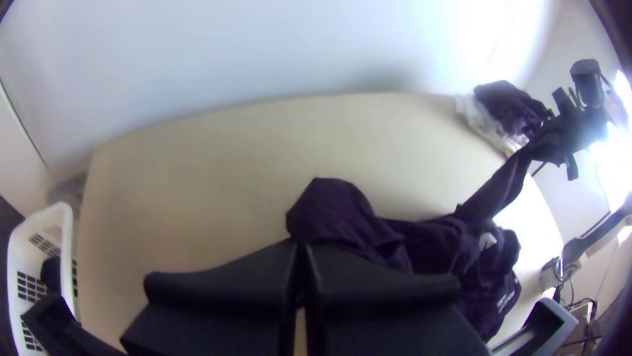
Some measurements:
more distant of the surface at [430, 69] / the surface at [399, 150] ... the surface at [430, 69]
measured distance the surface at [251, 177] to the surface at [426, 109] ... 51.9 cm
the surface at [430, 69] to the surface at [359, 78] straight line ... 33.6 cm
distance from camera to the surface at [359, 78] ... 63.7 cm
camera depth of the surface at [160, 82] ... 42.2 cm
